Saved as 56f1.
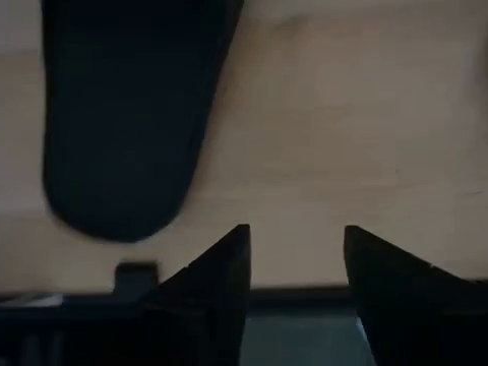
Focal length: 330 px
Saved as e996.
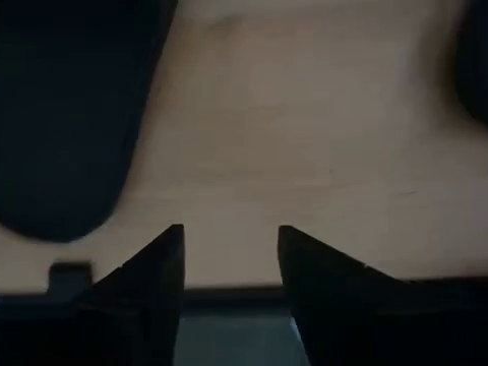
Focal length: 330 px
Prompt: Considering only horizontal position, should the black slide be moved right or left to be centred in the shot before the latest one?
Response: right

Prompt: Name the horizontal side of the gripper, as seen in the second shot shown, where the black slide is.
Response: left

